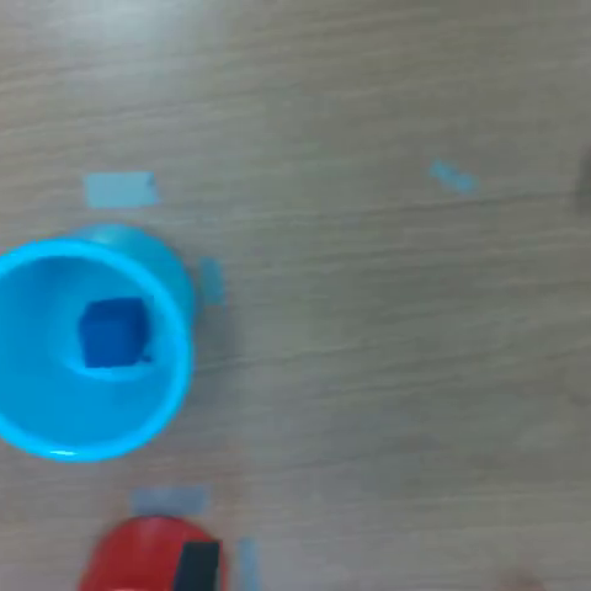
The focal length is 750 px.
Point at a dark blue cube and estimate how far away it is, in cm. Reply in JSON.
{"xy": [113, 325], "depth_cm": 35.5}
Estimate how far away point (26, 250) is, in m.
0.298
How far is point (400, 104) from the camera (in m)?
0.350
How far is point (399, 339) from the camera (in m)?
0.389
